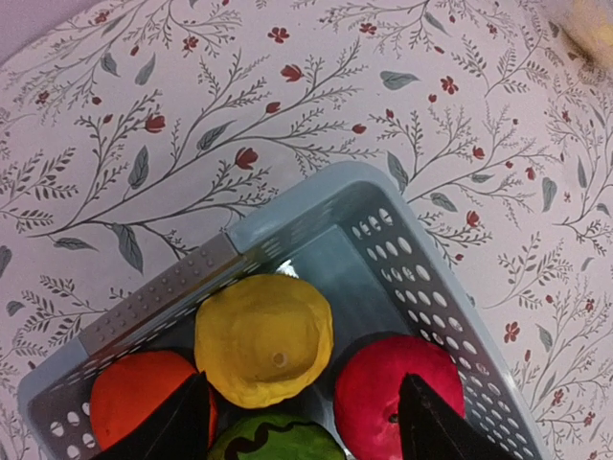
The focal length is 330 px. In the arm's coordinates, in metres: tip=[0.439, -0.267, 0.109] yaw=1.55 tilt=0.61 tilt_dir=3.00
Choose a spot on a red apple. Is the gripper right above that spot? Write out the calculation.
Red apple: at (367, 398)
Spot straight below the gripper: (300, 376)
Offset right in the image ≈ 0.032 m
Offset up in the image ≈ -0.022 m
Image right, in the arm's axes = (cos(yaw), sin(yaw)) = (cos(1.55), sin(1.55)) = (0.021, 1.000)
Image up, in the arm's axes = (-sin(yaw), cos(yaw)) = (-1.000, 0.021)
Move = offset right × image right + offset up × image up = 0.032 × (0.021, 1.000) + (-0.022) × (-1.000, 0.021) = (0.023, 0.032) m
Goal = tip + move = (0.439, -0.267) + (0.023, 0.032) = (0.462, -0.235) m
Length of the move = √(0.023² + 0.032²) = 0.039 m
Lined up (within 0.02 m)? 0.039 ≥ 0.02, so no
